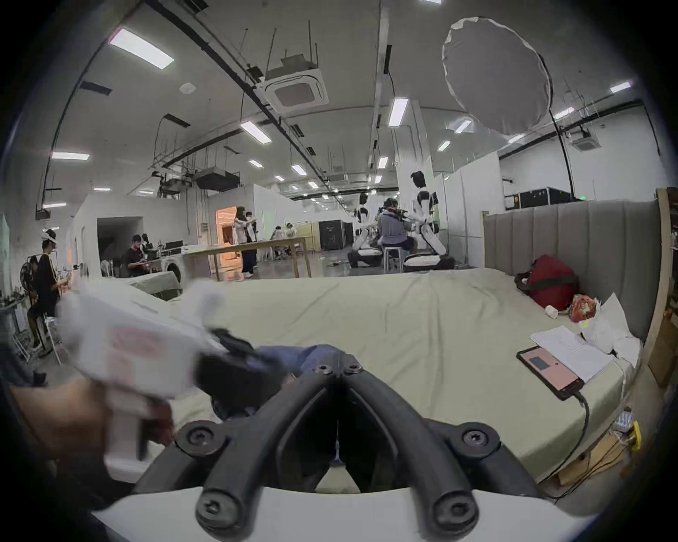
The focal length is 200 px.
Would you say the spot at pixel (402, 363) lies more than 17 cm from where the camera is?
yep

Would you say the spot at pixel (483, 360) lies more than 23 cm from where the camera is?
yep

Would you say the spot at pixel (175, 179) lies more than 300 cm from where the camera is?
yep

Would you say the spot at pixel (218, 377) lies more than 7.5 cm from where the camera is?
yep

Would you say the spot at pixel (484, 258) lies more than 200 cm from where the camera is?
nope

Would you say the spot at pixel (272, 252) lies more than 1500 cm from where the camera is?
nope

